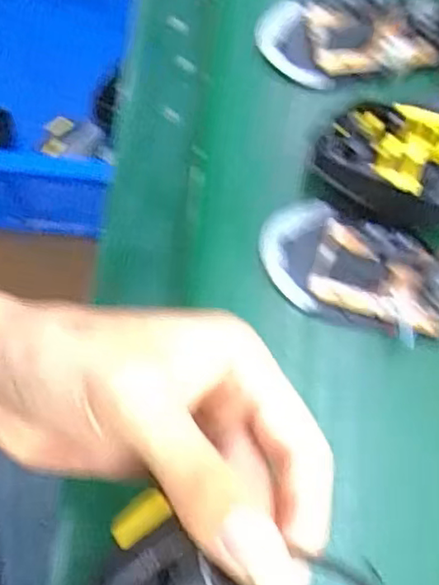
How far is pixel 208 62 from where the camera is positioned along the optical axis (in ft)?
1.342

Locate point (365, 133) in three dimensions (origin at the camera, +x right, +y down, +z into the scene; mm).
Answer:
(84, -90, 370)

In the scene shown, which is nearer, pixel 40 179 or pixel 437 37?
pixel 437 37

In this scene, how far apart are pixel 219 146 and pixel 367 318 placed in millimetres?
138

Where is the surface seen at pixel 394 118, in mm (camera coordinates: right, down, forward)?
(98, -96, 360)

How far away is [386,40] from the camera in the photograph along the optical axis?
0.400 metres

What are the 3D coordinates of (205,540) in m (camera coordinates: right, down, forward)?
(-0.004, 0.066, 0.163)

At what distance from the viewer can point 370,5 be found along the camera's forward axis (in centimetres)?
41.1

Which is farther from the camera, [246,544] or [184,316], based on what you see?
[184,316]

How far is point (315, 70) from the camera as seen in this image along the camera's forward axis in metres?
0.401

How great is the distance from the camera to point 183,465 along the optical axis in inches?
6.67

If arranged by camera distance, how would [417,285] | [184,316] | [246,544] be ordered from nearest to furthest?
[246,544]
[184,316]
[417,285]

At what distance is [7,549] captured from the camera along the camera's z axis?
0.380 meters

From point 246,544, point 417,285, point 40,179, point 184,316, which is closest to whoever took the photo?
point 246,544

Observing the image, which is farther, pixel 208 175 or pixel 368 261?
pixel 208 175

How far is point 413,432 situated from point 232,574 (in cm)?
21.4

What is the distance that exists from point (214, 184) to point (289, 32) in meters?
0.113

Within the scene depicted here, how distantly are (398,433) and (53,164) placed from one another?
422mm

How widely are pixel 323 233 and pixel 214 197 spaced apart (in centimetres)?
6.8

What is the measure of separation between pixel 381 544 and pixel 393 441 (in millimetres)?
65

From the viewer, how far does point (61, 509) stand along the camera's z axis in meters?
0.393

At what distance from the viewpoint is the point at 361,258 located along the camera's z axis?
1.129ft

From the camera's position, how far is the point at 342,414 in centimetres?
34.9
